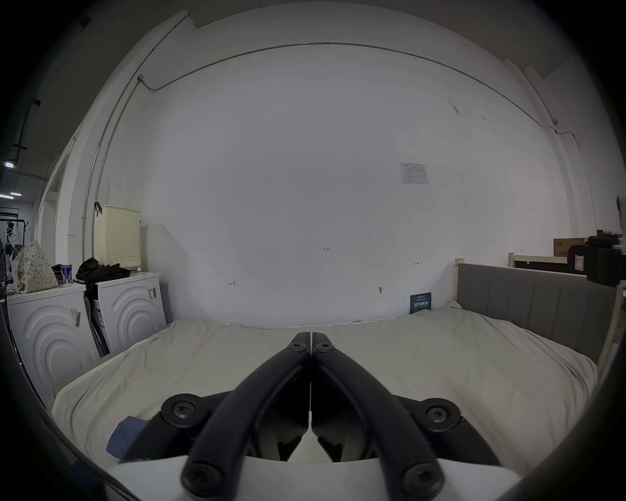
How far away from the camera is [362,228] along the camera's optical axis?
1.150 meters

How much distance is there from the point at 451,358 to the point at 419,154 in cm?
133.3

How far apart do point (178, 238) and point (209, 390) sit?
1.159 metres

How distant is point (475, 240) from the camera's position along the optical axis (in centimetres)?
112.3

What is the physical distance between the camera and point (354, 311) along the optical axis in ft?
3.769

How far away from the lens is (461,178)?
1122 mm

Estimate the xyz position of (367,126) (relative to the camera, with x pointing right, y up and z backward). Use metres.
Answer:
(0.400, 0.930, -1.136)

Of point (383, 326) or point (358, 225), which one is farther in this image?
point (358, 225)

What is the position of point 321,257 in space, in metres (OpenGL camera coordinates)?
(0.050, -0.039, -1.155)

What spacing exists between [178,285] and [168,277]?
0.128m

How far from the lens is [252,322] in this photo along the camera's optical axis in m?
1.165

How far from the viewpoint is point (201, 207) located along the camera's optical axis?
3.847ft

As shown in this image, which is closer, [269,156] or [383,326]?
[383,326]

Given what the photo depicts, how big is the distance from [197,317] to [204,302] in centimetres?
16.1

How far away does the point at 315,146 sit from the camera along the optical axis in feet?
3.758

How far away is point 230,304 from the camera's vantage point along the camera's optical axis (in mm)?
1171

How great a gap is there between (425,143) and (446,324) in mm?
1310

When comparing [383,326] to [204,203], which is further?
[204,203]

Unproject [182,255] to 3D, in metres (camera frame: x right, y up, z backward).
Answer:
(-0.997, -0.030, -1.186)

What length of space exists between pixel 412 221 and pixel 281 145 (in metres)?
1.047

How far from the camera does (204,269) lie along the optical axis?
117.9 cm
